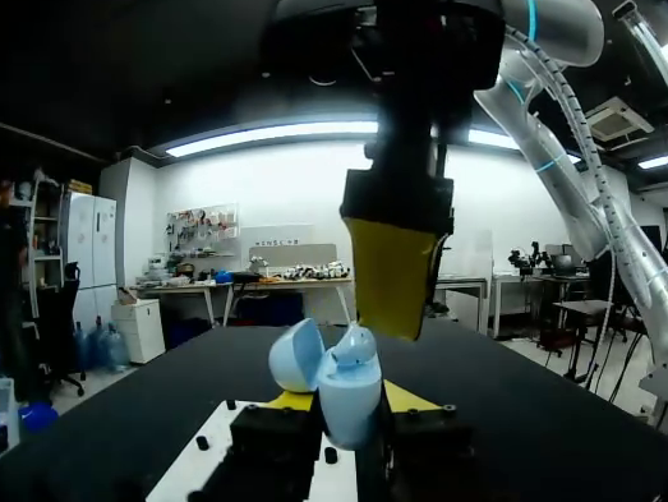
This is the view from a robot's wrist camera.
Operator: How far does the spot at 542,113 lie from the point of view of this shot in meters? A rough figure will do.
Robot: about 2.6 m
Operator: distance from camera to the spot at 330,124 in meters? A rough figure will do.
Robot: about 2.8 m
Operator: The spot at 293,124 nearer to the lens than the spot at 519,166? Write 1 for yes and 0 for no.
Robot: 1
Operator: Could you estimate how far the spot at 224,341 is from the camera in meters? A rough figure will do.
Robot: about 0.6 m
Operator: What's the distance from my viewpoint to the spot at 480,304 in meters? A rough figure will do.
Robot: about 2.3 m
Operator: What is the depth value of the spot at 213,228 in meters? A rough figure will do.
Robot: about 3.2 m
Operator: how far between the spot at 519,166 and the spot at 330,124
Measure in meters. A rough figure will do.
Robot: about 2.7 m
